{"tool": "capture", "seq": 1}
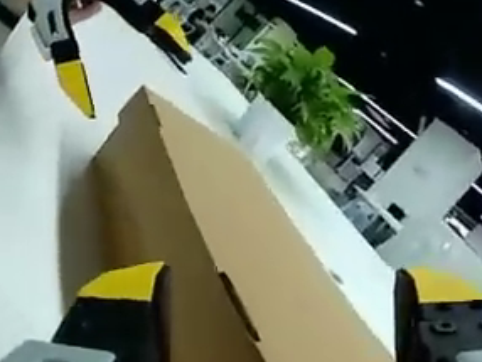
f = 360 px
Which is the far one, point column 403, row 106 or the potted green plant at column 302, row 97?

point column 403, row 106

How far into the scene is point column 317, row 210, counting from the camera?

97.9 cm

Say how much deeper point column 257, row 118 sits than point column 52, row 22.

66.8 cm

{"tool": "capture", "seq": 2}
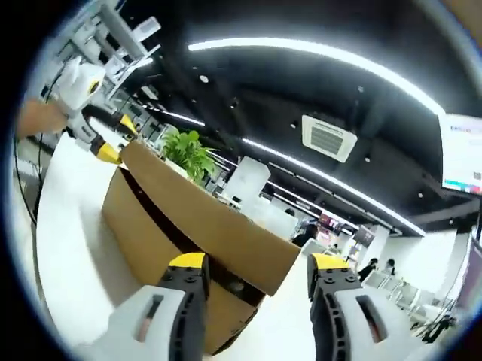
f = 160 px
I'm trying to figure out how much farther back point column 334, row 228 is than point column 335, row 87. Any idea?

142.4 cm

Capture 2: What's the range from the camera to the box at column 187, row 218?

12.5 cm

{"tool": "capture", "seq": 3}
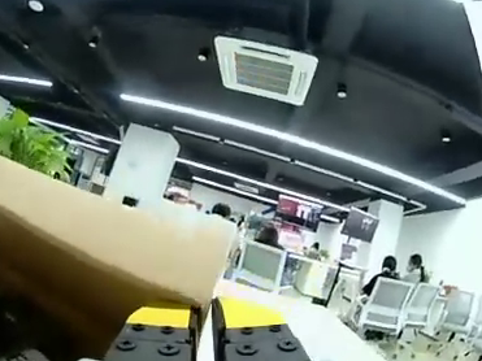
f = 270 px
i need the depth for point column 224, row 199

527.8 cm

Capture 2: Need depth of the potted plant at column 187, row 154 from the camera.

77.3 cm

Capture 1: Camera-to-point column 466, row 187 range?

470.5 cm

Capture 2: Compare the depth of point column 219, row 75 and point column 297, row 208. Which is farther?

point column 297, row 208

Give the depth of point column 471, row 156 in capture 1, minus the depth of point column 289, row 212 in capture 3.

87.6 cm

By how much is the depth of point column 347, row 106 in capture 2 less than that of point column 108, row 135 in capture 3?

311.0 cm

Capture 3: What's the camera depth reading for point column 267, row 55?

234.6 cm

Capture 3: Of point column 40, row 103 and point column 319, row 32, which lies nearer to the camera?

point column 319, row 32

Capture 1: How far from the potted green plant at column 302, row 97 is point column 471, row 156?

505.7 cm

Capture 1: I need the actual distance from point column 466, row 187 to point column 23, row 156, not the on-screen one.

574.2 cm

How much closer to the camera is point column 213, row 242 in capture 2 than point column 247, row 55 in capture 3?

231.7 cm

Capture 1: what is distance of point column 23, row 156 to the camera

25.3 cm

